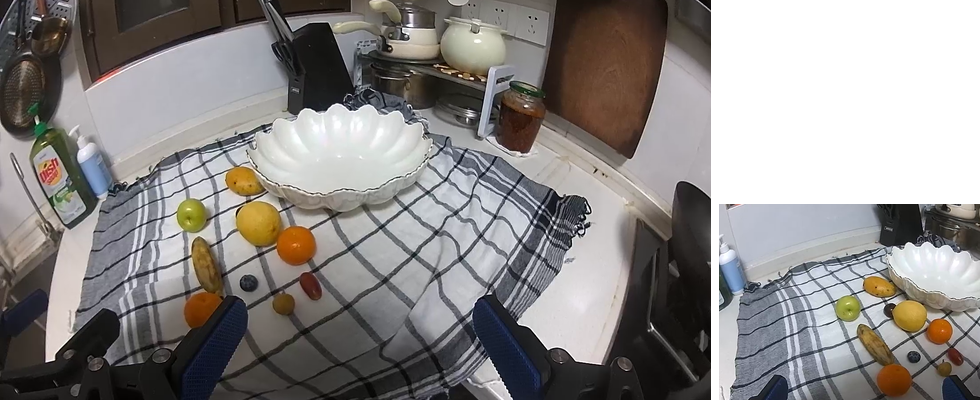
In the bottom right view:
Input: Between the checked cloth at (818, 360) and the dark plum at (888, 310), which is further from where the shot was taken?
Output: The dark plum is the farther one.
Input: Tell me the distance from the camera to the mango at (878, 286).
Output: That's 40.5 cm.
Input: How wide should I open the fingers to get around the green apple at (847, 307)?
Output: 4.8 cm wide.
